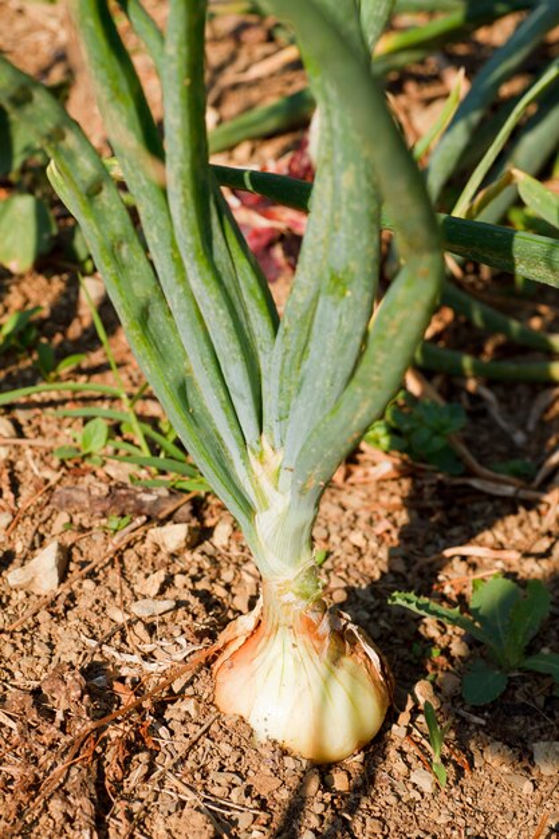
> What's the minimum gripper opening that fits around the small pebble at [40, 571]? I need it in cm.
1.8 centimetres
> How wide do my fingers need to spread to hold the blade of grass at [114, 367]? I need it in cm.
0.3 centimetres
> Hey, how wide's the papery onion skin at [304, 678]?
A: 28.3 centimetres
B: 56.3 centimetres
C: 14.2 centimetres
D: 7.1 centimetres
D
> Which sits further from the lens, the blade of grass at [114, 367] or the papery onion skin at [304, 678]?
A: the papery onion skin
B: the blade of grass
B
> How wide is the onion neck at [280, 526], for grasping purposes? I need it in cm.
3.0 centimetres
> Need to know how long the small pebble at [40, 571] is before moving on.
A: 2.9 centimetres
B: 6.1 centimetres
C: 1.4 centimetres
D: 12.7 centimetres
A
> The onion neck at [280, 526] — depth?
A: 47.1 centimetres
B: 32.9 centimetres
C: 67.3 centimetres
D: 96.3 centimetres
C
> How long is the onion neck at [280, 526]?
A: 6.9 centimetres
B: 12.8 centimetres
A
